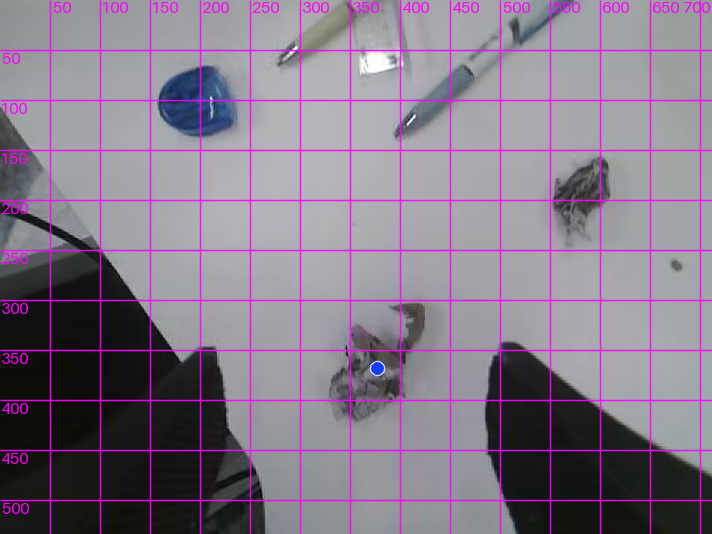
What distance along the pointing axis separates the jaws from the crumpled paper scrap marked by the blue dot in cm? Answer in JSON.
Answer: {"estimate_cm": 14.3}
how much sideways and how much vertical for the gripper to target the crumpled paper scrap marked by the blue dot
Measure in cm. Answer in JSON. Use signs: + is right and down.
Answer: {"right_cm": 1.6, "down_cm": 11.0}
